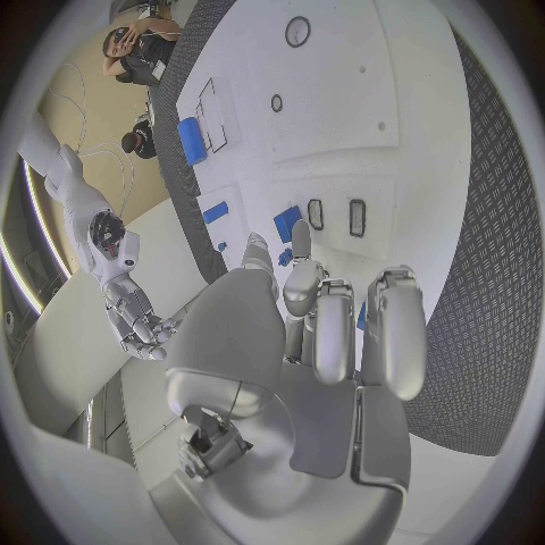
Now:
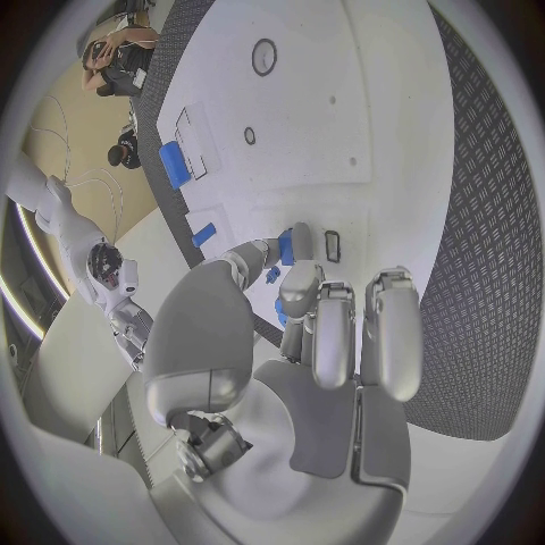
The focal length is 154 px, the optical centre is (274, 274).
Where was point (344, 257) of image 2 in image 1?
[369, 230]
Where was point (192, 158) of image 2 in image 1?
[212, 131]
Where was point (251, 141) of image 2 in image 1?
[277, 108]
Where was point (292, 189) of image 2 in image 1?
[316, 157]
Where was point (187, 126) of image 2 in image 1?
[212, 96]
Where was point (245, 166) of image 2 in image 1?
[269, 135]
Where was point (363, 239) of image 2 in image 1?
[390, 209]
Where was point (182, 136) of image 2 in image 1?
[203, 109]
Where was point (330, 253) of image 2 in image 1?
[354, 226]
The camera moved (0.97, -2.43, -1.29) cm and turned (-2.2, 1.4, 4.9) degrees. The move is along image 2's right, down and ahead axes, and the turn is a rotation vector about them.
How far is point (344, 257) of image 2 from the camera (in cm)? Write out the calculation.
Match in image 1: (369, 230)
Lens distortion: too large to triangulate
Depth by eye ≈ 11.3 cm
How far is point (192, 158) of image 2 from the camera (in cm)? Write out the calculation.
Match in image 1: (212, 131)
Lens distortion: too large to triangulate
Depth by eye ≈ 15.0 cm
